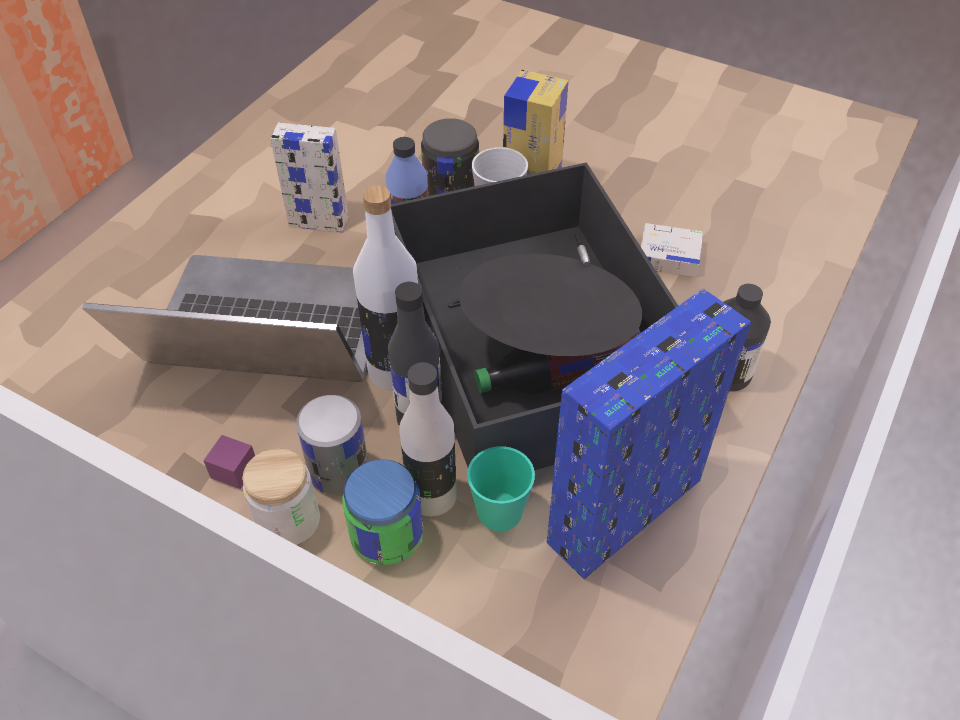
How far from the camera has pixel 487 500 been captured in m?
1.030

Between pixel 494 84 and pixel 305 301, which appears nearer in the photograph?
pixel 305 301

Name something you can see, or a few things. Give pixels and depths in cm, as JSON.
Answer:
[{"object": "cup", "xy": [500, 483], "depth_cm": 111.4}, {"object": "bottle", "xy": [429, 442], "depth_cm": 99.9}]

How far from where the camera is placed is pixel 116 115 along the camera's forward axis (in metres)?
2.467

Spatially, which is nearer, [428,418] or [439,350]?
[428,418]

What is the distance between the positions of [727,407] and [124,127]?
2112mm

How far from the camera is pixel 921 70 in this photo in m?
2.844

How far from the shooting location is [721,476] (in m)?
1.144

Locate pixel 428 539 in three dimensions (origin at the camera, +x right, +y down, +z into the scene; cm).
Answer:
(-6.0, 20.9, 108.9)

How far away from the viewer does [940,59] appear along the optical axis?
288.2 centimetres

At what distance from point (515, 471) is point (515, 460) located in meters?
0.018

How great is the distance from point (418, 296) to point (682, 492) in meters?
0.395

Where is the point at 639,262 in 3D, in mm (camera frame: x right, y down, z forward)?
(211, -129, 1237)

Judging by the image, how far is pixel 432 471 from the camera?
1.036 m

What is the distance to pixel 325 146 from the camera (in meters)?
1.308

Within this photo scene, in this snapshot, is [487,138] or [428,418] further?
[487,138]

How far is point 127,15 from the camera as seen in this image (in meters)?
3.067

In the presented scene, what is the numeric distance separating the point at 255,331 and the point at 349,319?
22.2cm
